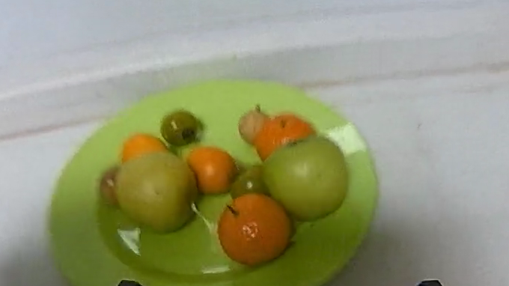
### Which side, left or right, should the arm veer to avoid clipping the lime-green plate at pixel <78, 239>?
A: right B: left
A: right

### Would a robot be mistaken if it reported that the yellow-green pear at pixel <155, 192> appears right of the green apple at pixel <307, 177> in the camera image?
A: yes B: no
A: yes

### Would the left-right distance between the green apple at pixel <307, 177> and the yellow-green pear at pixel <155, 192> start shrinking if the green apple at pixel <307, 177> rolled toward the right of the picture?
A: yes B: no
B: no

